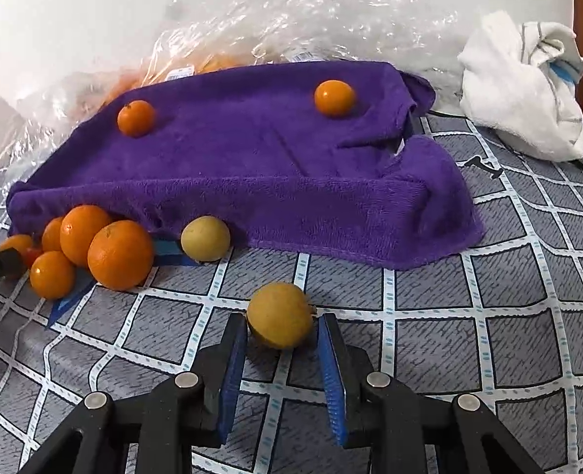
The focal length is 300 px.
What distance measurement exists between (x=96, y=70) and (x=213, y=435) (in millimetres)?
642

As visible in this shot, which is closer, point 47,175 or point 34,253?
point 34,253

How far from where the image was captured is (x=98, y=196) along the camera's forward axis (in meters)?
0.164

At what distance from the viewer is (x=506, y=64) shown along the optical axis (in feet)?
0.567

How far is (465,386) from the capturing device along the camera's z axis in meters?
0.094

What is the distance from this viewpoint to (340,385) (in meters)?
0.078

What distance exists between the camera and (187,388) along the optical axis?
0.073 m

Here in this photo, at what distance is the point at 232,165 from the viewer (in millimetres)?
212

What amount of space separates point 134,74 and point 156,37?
0.075 m

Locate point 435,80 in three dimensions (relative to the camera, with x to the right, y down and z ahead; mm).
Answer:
(169, -183, 292)

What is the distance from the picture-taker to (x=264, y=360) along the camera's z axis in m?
0.118

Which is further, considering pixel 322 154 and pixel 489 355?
pixel 322 154

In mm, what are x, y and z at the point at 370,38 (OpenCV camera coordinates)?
(101, -250, 314)

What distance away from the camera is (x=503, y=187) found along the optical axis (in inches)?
6.20

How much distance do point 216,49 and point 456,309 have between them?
1.382ft

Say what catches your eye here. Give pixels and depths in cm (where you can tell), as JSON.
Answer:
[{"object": "yellow-brown round fruit", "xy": [279, 314], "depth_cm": 11.4}, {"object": "white cloth", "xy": [528, 83]}]

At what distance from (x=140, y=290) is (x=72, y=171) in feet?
0.648

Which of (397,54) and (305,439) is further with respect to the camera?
(397,54)
